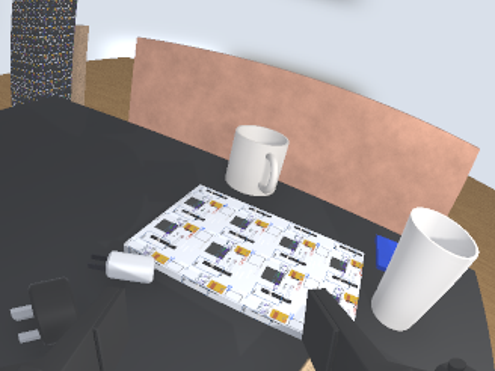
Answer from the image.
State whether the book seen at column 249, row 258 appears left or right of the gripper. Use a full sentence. To reach the book seen at column 249, row 258, the hand has to go right.
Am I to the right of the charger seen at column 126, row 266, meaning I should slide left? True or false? true
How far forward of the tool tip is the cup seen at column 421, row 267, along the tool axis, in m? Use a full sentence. Ignoring sideways offset, the cup seen at column 421, row 267 is ahead of the fingertips along the tool axis by 0.130 meters.
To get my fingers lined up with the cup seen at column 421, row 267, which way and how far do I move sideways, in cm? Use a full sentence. Seen from the wrist camera, the cup seen at column 421, row 267 is offset from the fingertips by 18.2 centimeters right.
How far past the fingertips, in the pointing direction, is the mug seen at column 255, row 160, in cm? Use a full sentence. Along where the gripper points, the separation between its tips and the mug seen at column 255, row 160 is 34.2 centimeters.
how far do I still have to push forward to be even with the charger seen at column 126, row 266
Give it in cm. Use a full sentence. Along the gripper's pointing direction, the charger seen at column 126, row 266 lies ahead of the fingertips by 16.5 centimeters.
